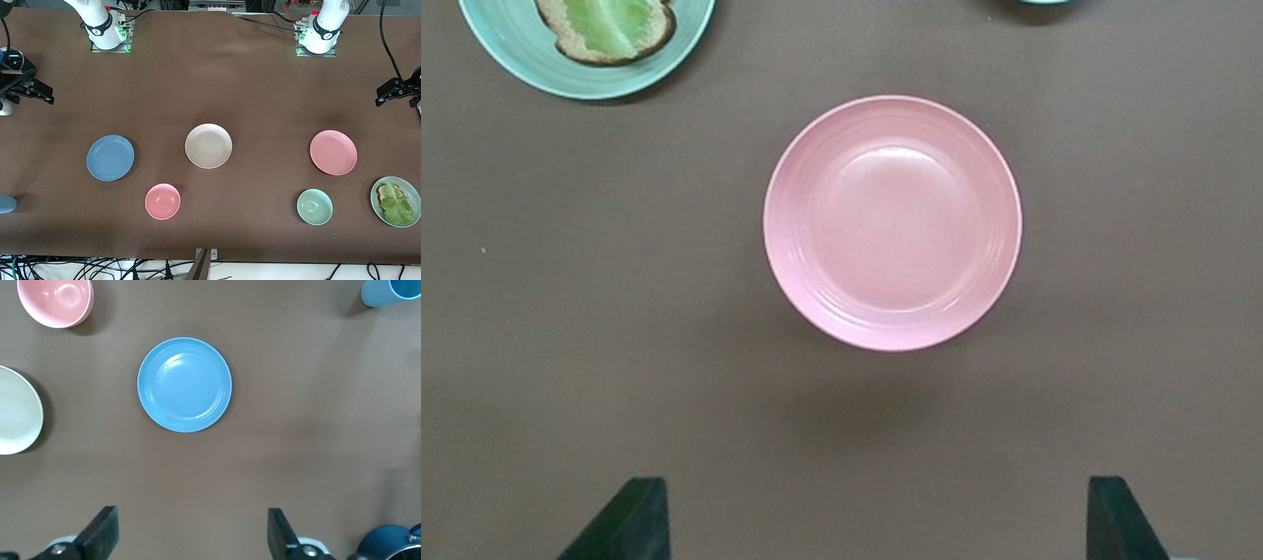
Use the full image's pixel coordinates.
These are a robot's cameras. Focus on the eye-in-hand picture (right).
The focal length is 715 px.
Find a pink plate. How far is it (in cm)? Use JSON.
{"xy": [890, 225], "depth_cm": 57.3}
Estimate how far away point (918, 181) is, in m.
0.57
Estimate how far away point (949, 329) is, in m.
0.56
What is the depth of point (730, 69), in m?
0.56
